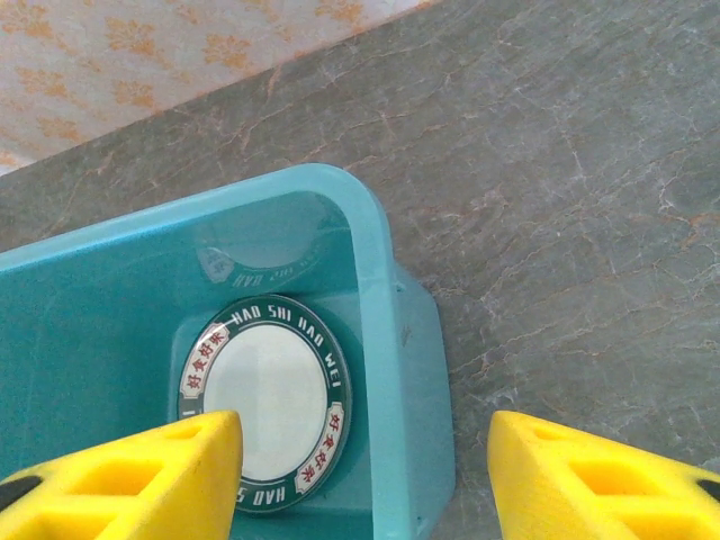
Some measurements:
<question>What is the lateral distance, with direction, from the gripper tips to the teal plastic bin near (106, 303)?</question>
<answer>left: 222 mm</answer>
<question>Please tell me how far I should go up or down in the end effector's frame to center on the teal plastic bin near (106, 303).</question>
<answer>down: 120 mm</answer>
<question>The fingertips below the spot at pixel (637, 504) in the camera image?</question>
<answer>no</answer>
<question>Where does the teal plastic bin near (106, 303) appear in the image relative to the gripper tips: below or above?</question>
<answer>above</answer>
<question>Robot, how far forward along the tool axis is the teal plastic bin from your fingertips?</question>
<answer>254 mm</answer>
